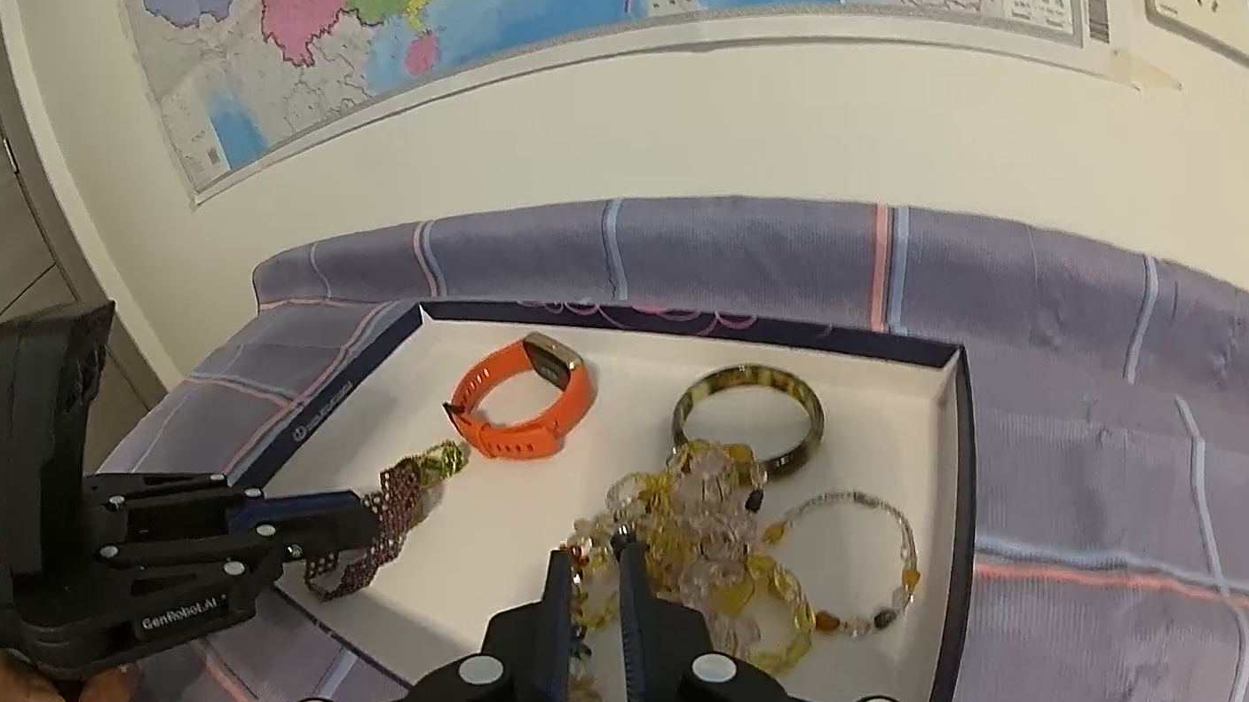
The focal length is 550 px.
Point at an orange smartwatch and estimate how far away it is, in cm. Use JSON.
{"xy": [536, 352], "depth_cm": 25.9}
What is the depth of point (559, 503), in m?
0.211
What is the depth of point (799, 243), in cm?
27.0
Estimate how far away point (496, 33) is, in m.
0.274
